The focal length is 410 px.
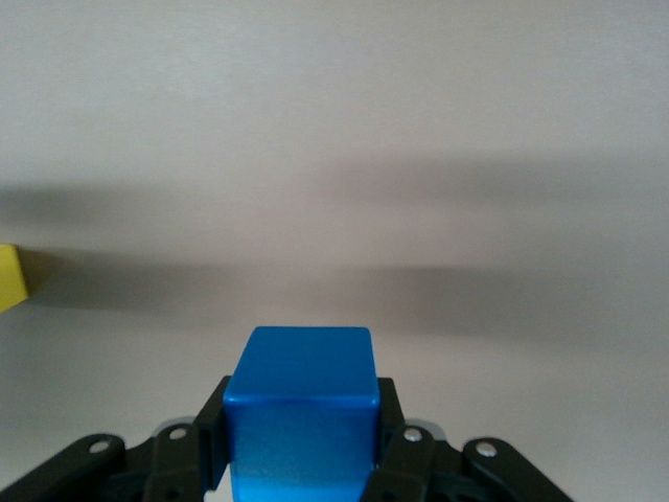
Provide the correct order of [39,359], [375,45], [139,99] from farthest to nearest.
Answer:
[39,359] → [139,99] → [375,45]

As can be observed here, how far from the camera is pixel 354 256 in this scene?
0.312m

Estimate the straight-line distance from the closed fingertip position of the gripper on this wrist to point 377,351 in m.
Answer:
0.182

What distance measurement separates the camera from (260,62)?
0.270 m

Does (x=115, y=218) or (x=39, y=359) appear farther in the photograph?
(x=39, y=359)

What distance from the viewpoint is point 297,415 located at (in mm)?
123

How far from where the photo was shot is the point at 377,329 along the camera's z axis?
33.2 cm

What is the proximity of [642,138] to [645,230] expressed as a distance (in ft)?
0.219

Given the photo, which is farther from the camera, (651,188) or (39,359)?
(39,359)

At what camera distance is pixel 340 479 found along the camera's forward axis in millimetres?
129

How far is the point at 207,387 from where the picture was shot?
36.3cm

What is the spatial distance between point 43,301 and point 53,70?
0.189 meters

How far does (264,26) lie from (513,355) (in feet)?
1.016

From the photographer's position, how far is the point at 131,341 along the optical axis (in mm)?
351

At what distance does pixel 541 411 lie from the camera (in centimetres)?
34.9

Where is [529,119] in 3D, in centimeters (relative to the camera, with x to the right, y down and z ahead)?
(13.0, -9.0, 27.2)

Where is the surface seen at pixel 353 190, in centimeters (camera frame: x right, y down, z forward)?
(1.2, -4.5, 29.6)

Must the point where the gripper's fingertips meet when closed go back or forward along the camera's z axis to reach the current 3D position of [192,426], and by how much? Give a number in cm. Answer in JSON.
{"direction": "back", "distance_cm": 4.4}

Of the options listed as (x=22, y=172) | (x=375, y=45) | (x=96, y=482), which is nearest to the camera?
(x=96, y=482)

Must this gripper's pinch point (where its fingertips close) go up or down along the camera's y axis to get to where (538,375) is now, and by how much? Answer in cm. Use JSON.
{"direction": "down", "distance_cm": 4.4}

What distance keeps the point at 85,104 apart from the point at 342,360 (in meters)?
0.274

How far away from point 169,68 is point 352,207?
6.25 inches

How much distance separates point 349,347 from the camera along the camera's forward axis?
0.487ft

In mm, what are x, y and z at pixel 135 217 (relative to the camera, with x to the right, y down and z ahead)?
(-157, -28, 313)

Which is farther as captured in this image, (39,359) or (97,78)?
(39,359)

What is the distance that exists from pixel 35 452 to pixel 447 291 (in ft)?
1.424

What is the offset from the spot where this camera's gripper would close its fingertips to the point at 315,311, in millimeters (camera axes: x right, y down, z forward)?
(-7, -12, 167)
